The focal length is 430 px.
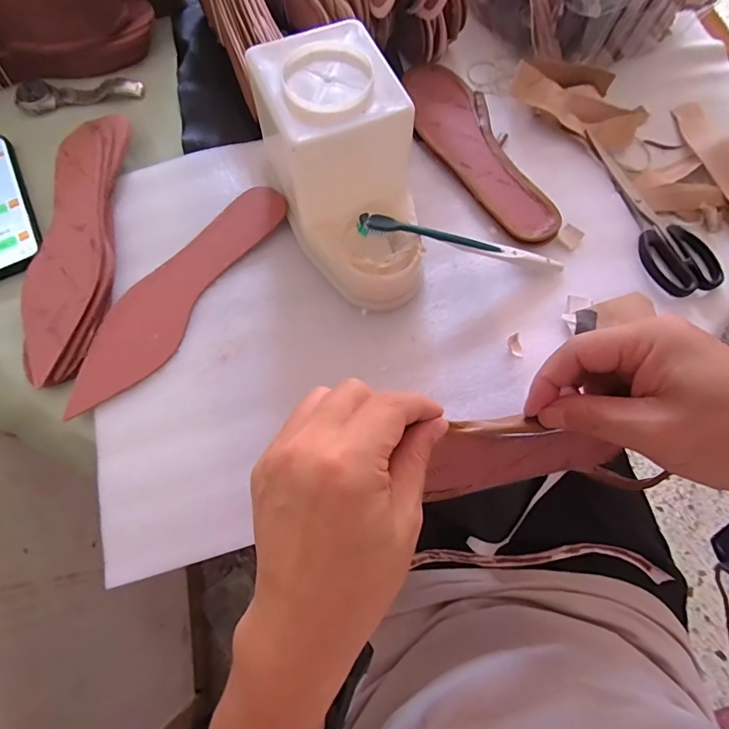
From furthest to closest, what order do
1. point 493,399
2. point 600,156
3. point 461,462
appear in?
1. point 600,156
2. point 493,399
3. point 461,462

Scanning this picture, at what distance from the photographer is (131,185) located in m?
0.413

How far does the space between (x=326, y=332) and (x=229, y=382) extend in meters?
0.089

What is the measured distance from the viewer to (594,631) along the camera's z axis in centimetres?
40.0

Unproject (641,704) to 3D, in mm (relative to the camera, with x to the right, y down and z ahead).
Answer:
(189, 232, 295)

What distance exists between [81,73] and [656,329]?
607 millimetres

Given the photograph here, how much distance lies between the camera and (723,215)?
0.414 metres

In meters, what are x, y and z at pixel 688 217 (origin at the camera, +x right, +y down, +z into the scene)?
(0.316, -0.143, 0.420)

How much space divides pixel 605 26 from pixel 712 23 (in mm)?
212

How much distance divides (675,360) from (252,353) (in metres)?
0.285

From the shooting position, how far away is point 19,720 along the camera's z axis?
447 mm

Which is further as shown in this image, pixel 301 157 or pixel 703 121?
pixel 703 121

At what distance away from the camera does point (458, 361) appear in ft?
1.177

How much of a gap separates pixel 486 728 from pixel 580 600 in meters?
0.188

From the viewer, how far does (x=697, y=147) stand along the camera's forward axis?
438 millimetres

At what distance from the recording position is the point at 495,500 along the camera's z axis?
0.414m

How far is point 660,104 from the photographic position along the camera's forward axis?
0.478m

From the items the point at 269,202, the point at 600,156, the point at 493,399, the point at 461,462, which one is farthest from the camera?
the point at 600,156

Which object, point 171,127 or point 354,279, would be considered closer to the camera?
point 354,279

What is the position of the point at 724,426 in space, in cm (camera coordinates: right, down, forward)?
(16.5, 2.8, 19.8)

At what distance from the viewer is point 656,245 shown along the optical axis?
398 mm

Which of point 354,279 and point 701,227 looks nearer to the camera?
point 354,279

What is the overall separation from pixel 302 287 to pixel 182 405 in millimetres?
139
